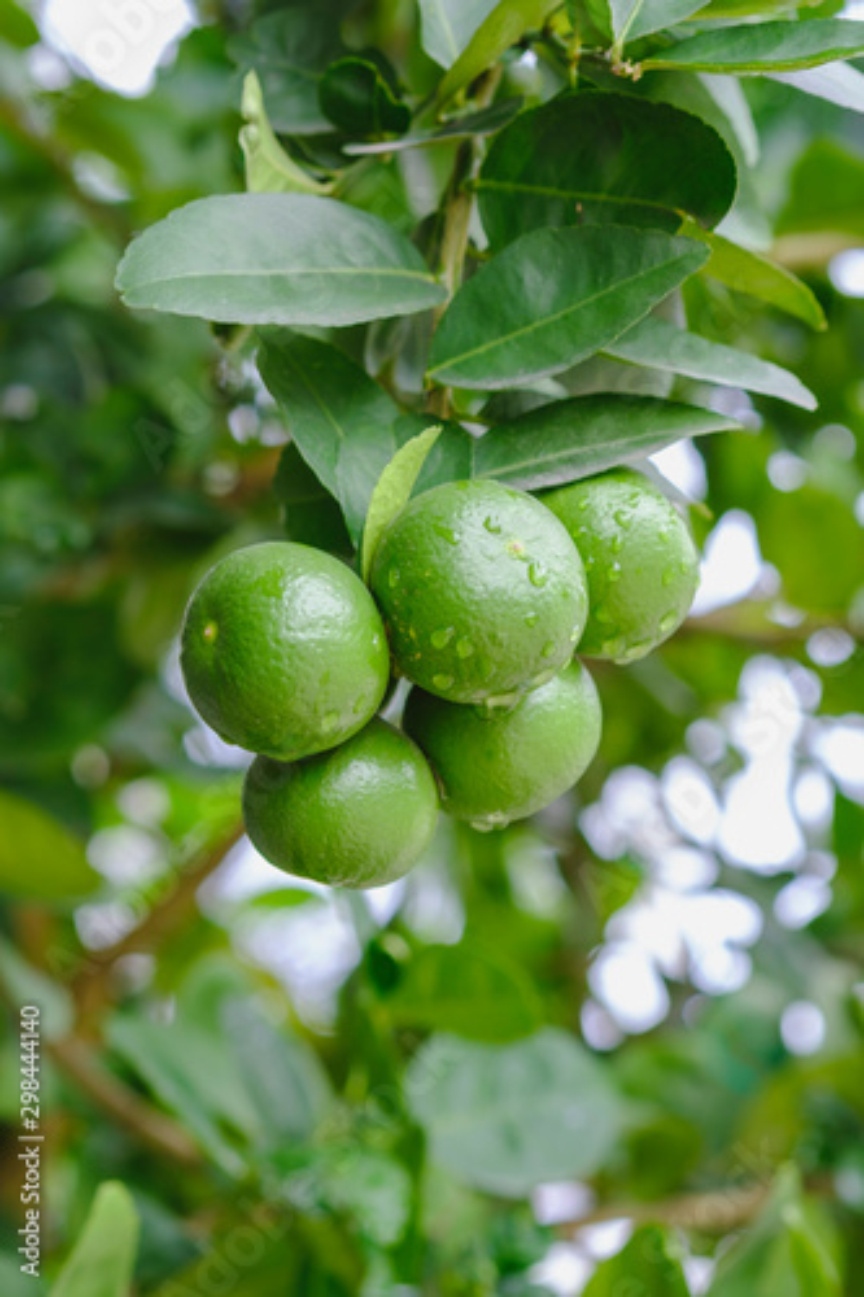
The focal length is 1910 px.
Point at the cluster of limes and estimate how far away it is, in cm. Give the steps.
Pixel: (457, 652)
Endpoints: (245, 787), (686, 527)
Span in the image = sqrt((686 - 245)^2 + (787 - 527)^2) = 512 px
Physical span: about 10.7 cm
Depth = focal length * physical span / span in the image = 1910 * 10.7 / 512 = 39.9 cm
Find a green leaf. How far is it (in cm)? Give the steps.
Pixel: (276, 263)
Endpoints: (123, 258), (432, 276)
Span in the image = sqrt((432 - 123)^2 + (276 - 258)^2) = 310 px
Physical span: about 6.6 cm
Depth = focal length * physical span / span in the image = 1910 * 6.6 / 310 = 40.7 cm
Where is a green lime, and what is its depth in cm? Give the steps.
Pixel: (478, 592)
Endpoints: (439, 486), (520, 693)
Span in the image = sqrt((520 - 439)^2 + (693 - 486)^2) = 222 px
Physical span: about 4.6 cm
Depth = focal length * physical span / span in the image = 1910 * 4.6 / 222 = 39.6 cm
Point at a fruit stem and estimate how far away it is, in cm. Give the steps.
Pixel: (460, 224)
Endpoints: (432, 413), (483, 73)
Span in the image = sqrt((483 - 432)^2 + (413 - 73)^2) = 344 px
Physical span: about 8.3 cm
Depth = focal length * physical span / span in the image = 1910 * 8.3 / 344 = 46.1 cm
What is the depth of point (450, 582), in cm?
39.1
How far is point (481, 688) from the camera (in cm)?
39.2
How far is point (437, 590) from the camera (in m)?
0.392
